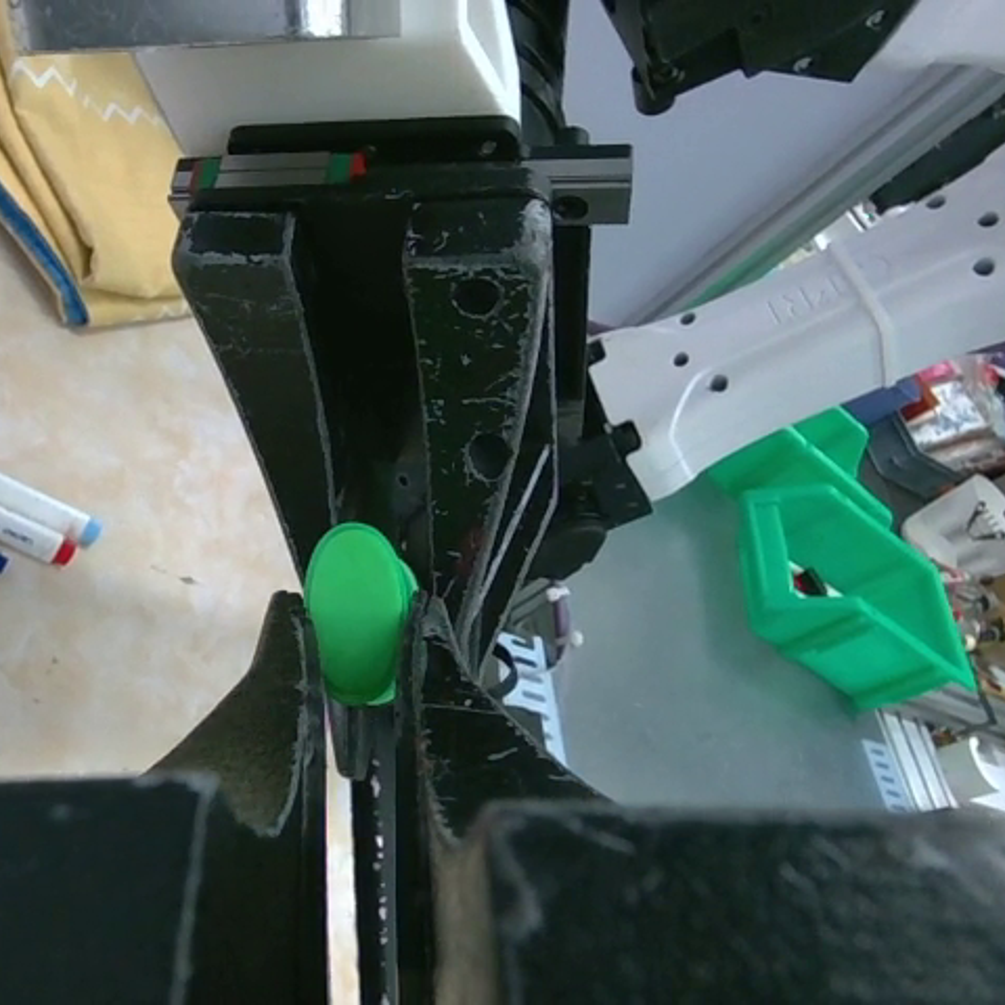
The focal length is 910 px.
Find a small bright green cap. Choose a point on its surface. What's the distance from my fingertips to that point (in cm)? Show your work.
Where the fingertips would meet: pixel (368, 620), depth ≈ 14.9 cm
Small bright green cap: pixel (356, 574), depth ≈ 13.2 cm
Forward = object depth − fingertip depth = 13.2 − 14.9 = -1.7 cm
Right of the fingertips ≈ -0.2 cm
Down from the fingertips ≈ -0.9 cm
Distance = √(forward² + right² + down²) = √((-1.7)² + (-0.2)² + (-0.9)²) = 1.9 cm
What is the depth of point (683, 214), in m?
0.694
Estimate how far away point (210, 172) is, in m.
0.154
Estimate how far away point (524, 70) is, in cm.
18.9
